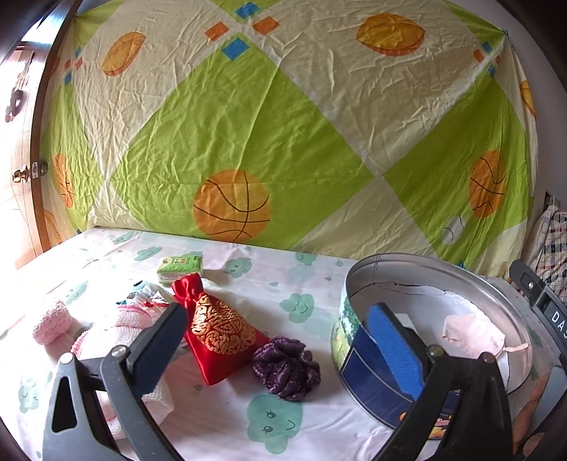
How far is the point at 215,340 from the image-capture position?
16.0cm

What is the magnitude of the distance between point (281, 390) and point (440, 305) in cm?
28.1

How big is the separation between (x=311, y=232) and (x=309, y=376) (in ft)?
0.939

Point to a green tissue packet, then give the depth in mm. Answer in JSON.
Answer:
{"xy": [180, 266], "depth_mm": 288}

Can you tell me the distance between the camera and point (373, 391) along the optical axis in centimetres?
12.6

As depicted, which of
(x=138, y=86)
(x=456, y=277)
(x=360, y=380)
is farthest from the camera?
(x=138, y=86)

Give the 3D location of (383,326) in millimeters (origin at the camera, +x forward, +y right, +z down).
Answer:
(90, 49, 46)

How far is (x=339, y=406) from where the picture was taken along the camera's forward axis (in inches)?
5.42

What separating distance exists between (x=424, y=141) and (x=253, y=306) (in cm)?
39.4

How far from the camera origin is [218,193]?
37.2cm

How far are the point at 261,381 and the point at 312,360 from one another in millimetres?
51

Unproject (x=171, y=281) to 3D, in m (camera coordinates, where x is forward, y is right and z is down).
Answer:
(0.278, -0.162, 0.072)

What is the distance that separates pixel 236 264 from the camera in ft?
1.200

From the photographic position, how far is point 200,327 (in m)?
0.167

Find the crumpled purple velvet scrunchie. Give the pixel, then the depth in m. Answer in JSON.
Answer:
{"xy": [285, 368], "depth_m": 0.150}

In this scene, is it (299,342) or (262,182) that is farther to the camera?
(262,182)

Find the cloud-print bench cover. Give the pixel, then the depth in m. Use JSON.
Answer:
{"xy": [248, 284], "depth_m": 0.315}

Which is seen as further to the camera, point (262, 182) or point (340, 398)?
point (262, 182)

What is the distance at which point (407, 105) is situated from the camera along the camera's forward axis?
28.9 centimetres

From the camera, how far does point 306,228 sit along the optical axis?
40.6cm
